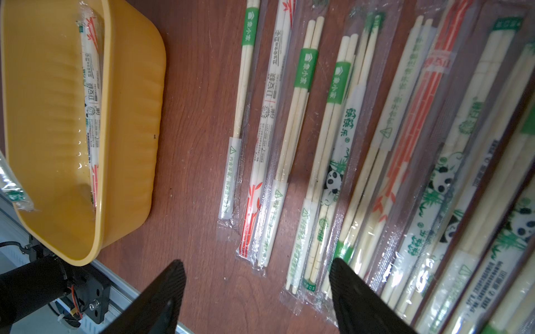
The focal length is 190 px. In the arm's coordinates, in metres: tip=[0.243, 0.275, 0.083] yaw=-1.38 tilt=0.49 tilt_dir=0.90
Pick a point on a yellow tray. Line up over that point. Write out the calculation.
Yellow tray: pixel (41, 58)
Spot straight below the gripper: (290, 219)
Offset right in the picture ≈ -0.284 m
Offset up in the picture ≈ 0.153 m
Picture right, in the arm's axes = (cos(yaw), sin(yaw)) = (cos(-1.38), sin(-1.38)) = (0.190, -0.982)
Picture up, in the arm's axes = (-sin(yaw), cos(yaw)) = (0.982, 0.190)
Move = offset right × picture right + offset up × picture up = -0.284 × (0.190, -0.982) + 0.153 × (0.982, 0.190) = (0.096, 0.308) m
Target = tip + move = (0.243, 0.275) + (0.096, 0.308) = (0.339, 0.583) m
Length of the move = √(0.096² + 0.308²) = 0.323 m
Already lined up (within 0.02 m)? 0.323 ≥ 0.02, so no
